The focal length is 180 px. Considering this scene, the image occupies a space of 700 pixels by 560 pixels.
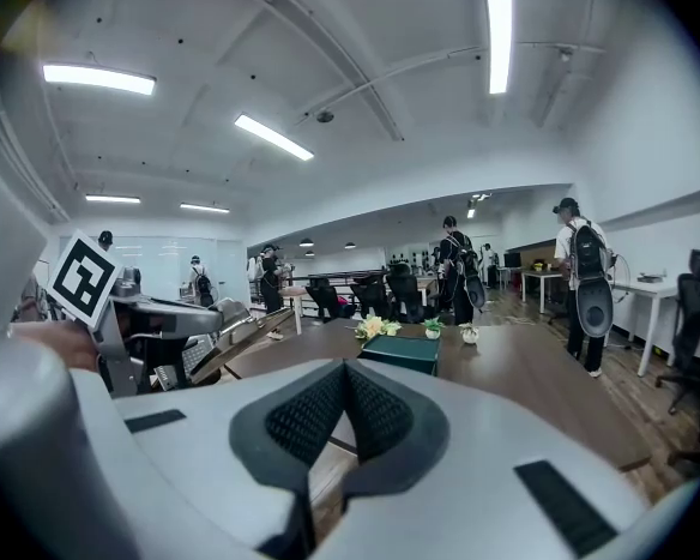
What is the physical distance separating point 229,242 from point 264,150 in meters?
3.229

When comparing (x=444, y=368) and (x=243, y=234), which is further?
(x=243, y=234)

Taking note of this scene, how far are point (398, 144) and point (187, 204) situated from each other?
499.7cm

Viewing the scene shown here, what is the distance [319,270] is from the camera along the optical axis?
221.09 inches

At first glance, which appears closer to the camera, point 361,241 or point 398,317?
point 398,317

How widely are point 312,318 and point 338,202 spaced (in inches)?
101.81

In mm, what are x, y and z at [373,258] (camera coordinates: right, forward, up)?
(631, 4813, 582)

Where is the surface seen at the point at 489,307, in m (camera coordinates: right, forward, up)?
(3.014, 3.333, -0.621)

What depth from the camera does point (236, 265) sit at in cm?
514.7

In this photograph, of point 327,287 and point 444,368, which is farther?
point 327,287

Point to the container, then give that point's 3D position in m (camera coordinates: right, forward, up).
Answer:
(402, 350), at (0.164, 0.542, -0.224)

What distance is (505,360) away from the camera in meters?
0.466

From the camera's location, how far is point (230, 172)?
11.006 feet

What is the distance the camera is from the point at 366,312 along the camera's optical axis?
99.88 inches

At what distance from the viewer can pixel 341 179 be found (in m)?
3.380

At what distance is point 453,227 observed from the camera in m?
2.320

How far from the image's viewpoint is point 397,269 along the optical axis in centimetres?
216.1

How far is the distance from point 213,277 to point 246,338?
18.781ft
